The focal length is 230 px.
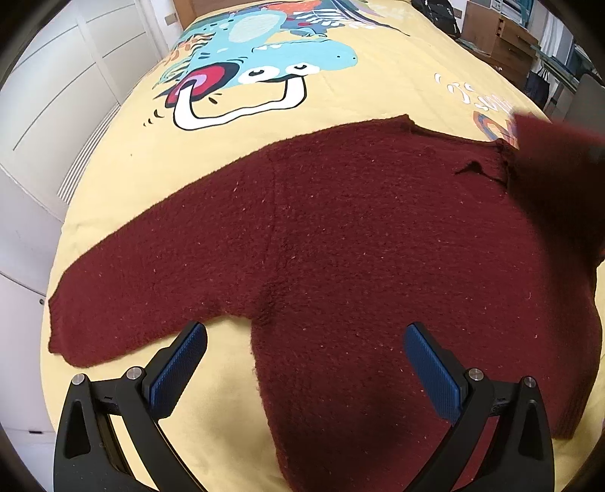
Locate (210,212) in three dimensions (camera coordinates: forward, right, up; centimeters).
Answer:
(21.4, -9.2, 4.2)

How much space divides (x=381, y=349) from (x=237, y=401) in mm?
124

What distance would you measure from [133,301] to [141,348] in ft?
0.163

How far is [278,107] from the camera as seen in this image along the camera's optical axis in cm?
29.1

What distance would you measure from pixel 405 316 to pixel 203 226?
19.7 centimetres

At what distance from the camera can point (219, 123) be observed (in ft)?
0.954

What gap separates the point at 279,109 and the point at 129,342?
0.351 metres

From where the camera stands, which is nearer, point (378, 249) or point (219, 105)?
point (378, 249)

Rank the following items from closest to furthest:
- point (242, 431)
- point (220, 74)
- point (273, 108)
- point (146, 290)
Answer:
point (242, 431), point (146, 290), point (273, 108), point (220, 74)

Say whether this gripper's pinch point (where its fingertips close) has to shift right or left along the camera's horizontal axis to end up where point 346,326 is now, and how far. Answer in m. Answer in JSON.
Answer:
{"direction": "right", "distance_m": 0.033}

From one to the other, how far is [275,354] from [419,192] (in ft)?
0.649

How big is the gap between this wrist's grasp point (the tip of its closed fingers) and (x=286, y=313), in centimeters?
4.7

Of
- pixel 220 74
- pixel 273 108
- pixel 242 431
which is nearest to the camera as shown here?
pixel 242 431

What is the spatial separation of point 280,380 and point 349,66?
51.1 cm

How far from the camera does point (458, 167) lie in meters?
0.211

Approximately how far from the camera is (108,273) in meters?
0.208

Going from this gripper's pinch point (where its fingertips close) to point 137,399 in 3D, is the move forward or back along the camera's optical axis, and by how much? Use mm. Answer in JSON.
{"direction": "back", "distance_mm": 81}

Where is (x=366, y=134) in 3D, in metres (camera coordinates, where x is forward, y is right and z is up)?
(0.233, 0.070, 0.137)

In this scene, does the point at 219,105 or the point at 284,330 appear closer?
the point at 284,330

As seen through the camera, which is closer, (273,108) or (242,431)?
(242,431)

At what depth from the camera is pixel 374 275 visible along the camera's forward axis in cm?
18.2

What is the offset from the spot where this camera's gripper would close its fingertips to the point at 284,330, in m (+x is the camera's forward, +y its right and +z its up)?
(0.041, -0.015, -0.022)

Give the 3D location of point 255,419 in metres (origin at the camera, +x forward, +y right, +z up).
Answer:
(0.154, -0.040, -0.135)

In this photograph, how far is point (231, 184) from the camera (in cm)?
22.3

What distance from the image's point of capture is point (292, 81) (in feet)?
1.056

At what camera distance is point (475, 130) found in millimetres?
250

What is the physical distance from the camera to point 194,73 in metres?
0.401
